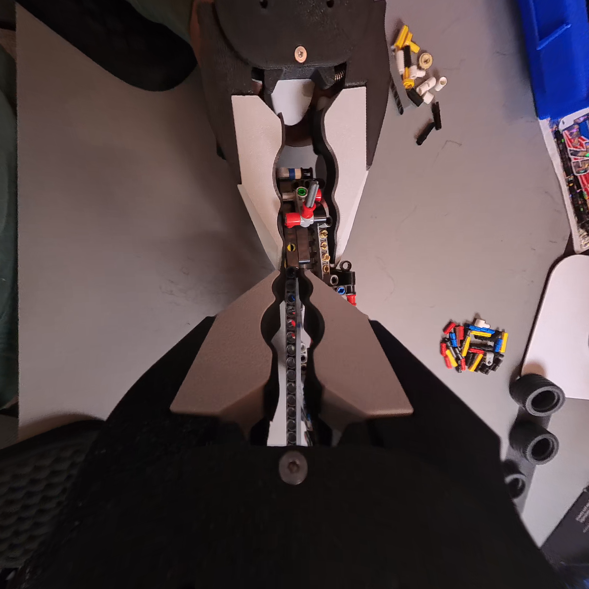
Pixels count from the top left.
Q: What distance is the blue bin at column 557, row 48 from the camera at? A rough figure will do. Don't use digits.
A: Twenty-one centimetres.
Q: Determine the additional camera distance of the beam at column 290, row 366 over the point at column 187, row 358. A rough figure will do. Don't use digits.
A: Seven centimetres.
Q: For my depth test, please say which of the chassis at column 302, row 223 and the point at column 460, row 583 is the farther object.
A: The chassis at column 302, row 223.
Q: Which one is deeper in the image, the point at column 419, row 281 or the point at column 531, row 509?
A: The point at column 531, row 509.
